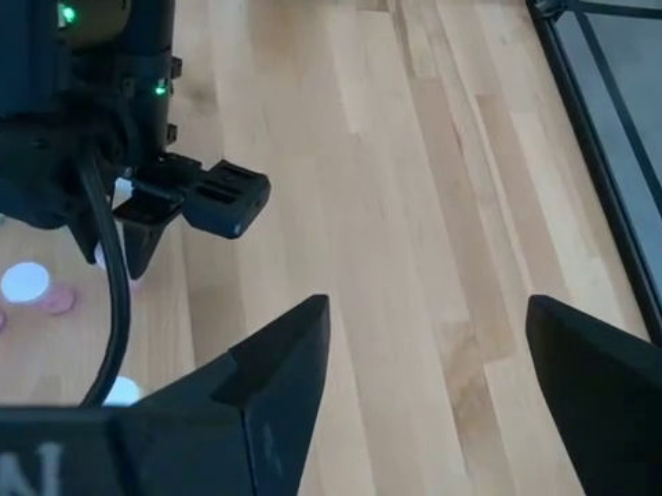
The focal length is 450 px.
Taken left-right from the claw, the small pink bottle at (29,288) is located 240 mm to the left.
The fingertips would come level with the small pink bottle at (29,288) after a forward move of 162 mm.
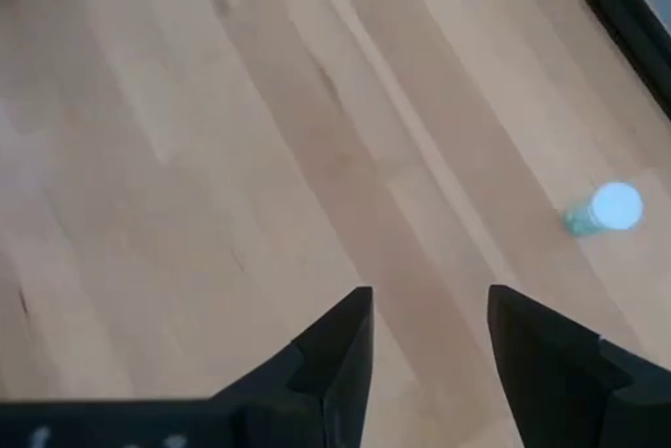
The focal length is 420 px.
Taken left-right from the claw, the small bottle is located 105 mm to the right.
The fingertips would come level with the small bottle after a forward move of 123 mm.
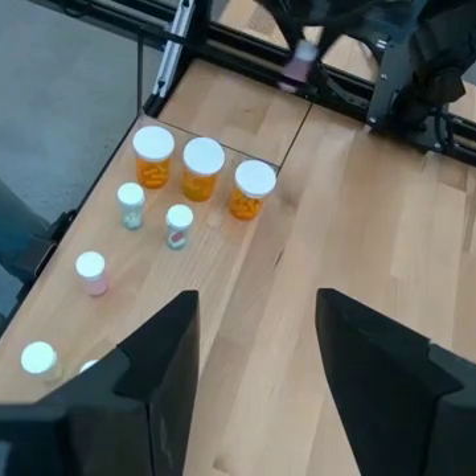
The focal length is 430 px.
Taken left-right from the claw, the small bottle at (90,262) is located 136 mm to the left.
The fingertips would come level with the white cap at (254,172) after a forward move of 374 mm.
